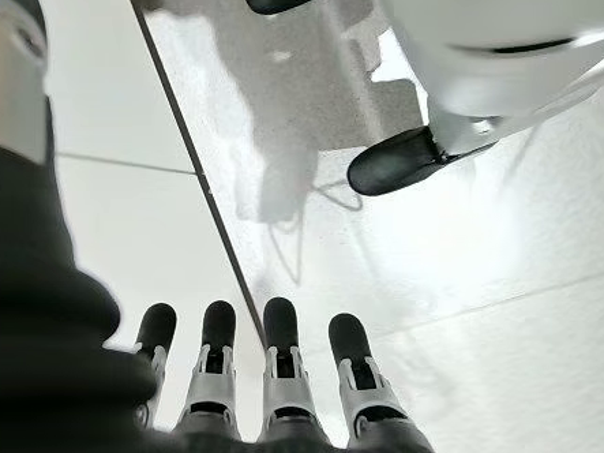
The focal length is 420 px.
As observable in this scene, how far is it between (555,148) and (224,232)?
388 mm

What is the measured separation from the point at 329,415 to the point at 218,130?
1.333 feet

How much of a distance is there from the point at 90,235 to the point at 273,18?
0.413 meters

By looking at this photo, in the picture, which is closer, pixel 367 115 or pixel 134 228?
pixel 134 228

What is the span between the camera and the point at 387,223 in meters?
0.555

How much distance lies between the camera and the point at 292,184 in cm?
57.1

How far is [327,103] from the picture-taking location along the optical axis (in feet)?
1.849

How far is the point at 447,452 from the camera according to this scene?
547 mm

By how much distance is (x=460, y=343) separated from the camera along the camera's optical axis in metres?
0.544

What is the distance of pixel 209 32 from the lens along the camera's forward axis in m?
0.584

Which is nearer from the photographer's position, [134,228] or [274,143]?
[134,228]

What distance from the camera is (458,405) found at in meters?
0.544

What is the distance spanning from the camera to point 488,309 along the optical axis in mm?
539

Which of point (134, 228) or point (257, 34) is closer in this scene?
point (134, 228)

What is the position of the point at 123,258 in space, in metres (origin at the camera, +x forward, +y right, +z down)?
(0.318, -0.140, 0.026)

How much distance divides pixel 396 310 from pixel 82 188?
398mm

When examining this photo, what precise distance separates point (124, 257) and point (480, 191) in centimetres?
41.0

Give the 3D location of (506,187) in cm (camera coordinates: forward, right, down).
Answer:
(53.6, 22.5, -4.3)

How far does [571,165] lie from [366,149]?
0.694 feet

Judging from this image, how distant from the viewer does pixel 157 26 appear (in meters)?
0.589

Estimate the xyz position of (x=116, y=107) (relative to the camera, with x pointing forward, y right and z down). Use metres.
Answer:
(0.394, -0.178, -0.115)
